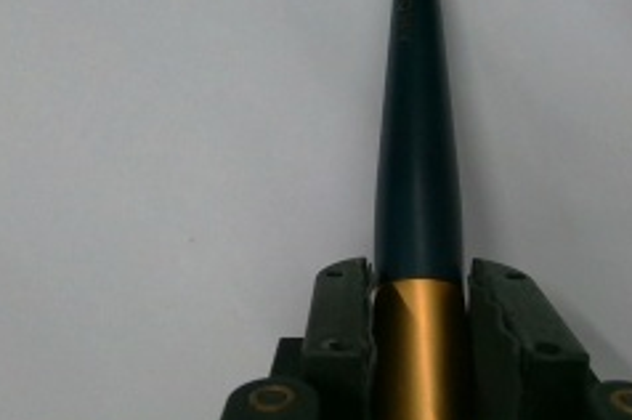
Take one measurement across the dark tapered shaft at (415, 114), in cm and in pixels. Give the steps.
True size ≈ 1.2 cm
Edges: (383, 114), (450, 114)
Size in pixels = 450 − 383 = 67 px
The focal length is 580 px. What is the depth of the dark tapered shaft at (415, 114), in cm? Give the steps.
Depth = focal length × true size ÷ size in pixels = 580 × 1.2 ÷ 67 = 10.4 cm
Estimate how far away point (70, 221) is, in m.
0.14
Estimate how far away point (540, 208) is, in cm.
12.8
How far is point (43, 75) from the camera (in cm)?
15.2
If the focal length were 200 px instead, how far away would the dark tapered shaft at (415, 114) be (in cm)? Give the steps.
Depth = focal length × true size ÷ size in pixels = 200 × 1.2 ÷ 67 = 3.6 cm
